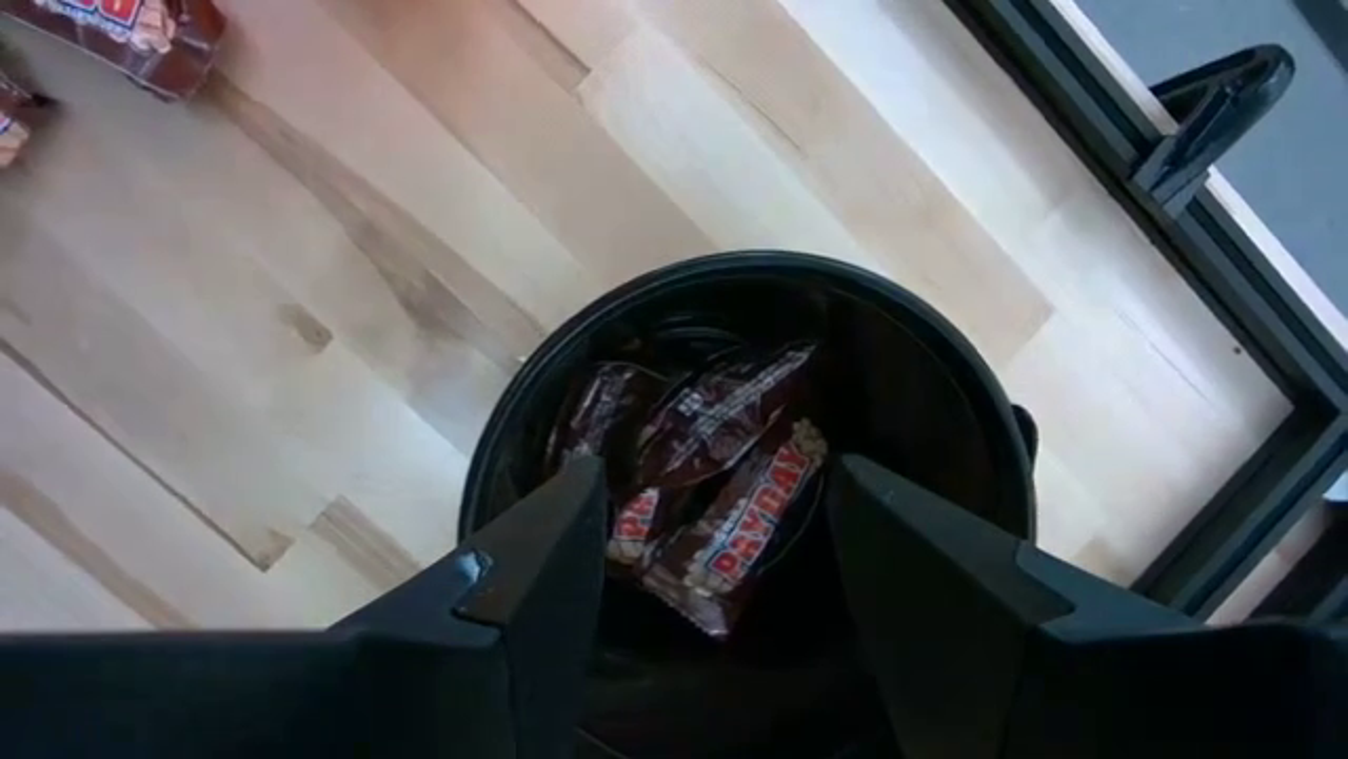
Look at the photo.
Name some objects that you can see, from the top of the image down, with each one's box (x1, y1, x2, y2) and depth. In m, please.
1. black frame with handle: [946, 0, 1348, 618], 0.272 m
2. brown candy bar packet: [607, 344, 815, 567], 0.232 m
3. brown candy bar packet: [546, 363, 668, 470], 0.231 m
4. brown candy bar packet: [642, 420, 828, 639], 0.250 m

